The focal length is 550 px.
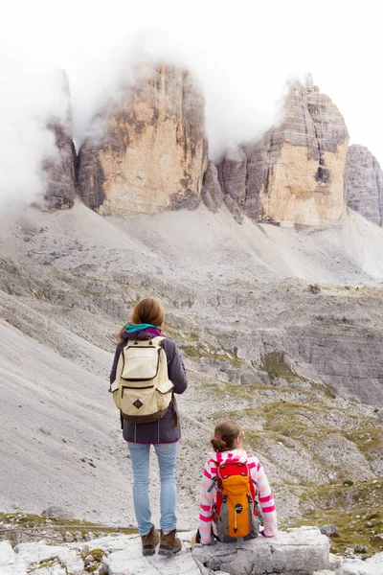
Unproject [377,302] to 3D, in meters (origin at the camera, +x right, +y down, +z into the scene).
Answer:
(26.79, 2.14, 79.31)

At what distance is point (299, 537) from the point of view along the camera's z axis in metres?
7.17

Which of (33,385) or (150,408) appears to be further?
(33,385)

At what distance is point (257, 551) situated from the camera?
6.77 m

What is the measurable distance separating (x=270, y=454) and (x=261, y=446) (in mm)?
933

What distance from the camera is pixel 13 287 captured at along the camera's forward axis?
58.2m

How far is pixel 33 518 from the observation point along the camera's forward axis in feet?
37.8

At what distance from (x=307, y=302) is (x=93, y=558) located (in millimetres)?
74766

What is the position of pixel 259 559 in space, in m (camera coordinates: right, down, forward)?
(0.83, 3.32, 6.75)

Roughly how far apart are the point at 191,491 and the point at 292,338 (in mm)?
51675

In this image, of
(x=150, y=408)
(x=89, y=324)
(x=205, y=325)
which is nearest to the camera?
(x=150, y=408)

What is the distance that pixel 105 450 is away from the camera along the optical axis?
20906mm

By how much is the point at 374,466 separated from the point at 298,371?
40.6 metres

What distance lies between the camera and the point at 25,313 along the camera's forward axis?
40688 mm

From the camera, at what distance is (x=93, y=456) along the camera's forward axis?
19.7 metres

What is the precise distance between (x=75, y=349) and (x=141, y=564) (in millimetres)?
33080

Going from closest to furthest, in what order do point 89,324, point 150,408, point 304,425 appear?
point 150,408 → point 304,425 → point 89,324

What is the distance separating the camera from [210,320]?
73812 mm

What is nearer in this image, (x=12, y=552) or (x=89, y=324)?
(x=12, y=552)

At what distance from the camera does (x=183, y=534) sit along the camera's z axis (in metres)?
8.24

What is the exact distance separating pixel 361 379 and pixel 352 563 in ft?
201

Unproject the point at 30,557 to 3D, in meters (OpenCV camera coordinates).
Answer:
(-2.27, 3.79, 7.76)

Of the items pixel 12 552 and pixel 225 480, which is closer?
pixel 225 480
